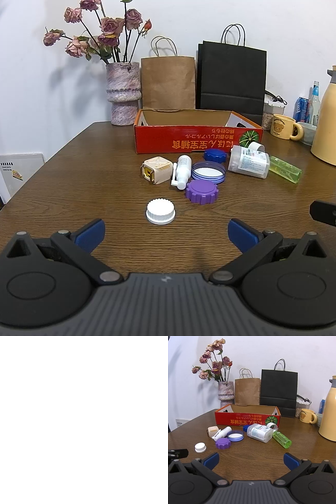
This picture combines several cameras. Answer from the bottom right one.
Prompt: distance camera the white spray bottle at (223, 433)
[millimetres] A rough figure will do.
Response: Approximately 372 mm.

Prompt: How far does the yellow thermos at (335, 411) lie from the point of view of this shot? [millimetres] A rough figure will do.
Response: The depth is 332 mm.

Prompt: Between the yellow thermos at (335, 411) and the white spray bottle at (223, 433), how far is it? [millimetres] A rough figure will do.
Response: Roughly 506 mm in a straight line.

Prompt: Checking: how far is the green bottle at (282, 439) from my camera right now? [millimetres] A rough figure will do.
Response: Maybe 332 mm.

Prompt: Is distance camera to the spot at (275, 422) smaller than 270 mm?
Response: No.

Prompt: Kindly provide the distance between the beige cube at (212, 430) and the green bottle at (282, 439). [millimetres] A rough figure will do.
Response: ~270 mm

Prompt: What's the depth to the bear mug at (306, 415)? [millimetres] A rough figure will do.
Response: 569 mm.

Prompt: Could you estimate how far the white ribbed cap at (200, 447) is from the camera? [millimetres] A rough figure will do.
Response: It's roughly 289 mm from the lens.

